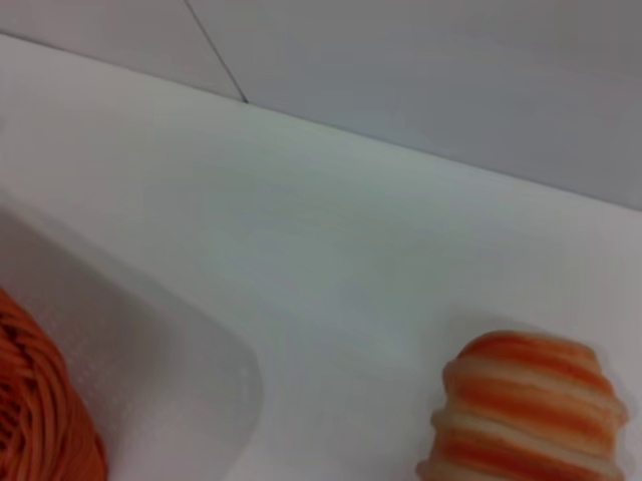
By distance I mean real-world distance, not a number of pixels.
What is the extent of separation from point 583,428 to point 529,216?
4.48 inches

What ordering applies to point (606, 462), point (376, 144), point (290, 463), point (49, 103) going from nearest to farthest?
point (606, 462)
point (290, 463)
point (376, 144)
point (49, 103)

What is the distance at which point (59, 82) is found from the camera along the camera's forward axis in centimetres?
43.0

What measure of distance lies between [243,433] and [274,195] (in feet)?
0.409

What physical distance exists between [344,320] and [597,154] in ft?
0.416

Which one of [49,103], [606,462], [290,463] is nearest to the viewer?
[606,462]

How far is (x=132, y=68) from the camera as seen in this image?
0.413m

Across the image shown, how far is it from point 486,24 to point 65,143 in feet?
0.948

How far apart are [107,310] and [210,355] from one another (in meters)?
0.069

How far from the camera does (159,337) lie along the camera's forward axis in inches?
11.85

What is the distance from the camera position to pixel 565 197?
278mm

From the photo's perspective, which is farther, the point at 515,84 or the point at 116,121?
the point at 116,121

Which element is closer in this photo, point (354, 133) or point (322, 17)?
point (322, 17)

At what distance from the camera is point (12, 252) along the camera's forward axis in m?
0.359

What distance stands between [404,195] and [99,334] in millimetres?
170

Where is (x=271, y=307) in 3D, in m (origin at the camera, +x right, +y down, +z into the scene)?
(-0.027, 0.031, 0.292)

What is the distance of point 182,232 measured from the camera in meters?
0.331

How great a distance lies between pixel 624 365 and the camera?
9.29 inches

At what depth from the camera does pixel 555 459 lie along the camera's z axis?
0.181 m

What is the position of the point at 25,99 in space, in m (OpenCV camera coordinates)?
(-0.212, -0.100, 0.431)

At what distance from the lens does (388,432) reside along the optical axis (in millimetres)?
247

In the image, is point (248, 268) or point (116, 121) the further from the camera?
point (116, 121)

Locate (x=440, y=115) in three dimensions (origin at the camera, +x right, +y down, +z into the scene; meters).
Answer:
(0.051, -0.057, 0.275)
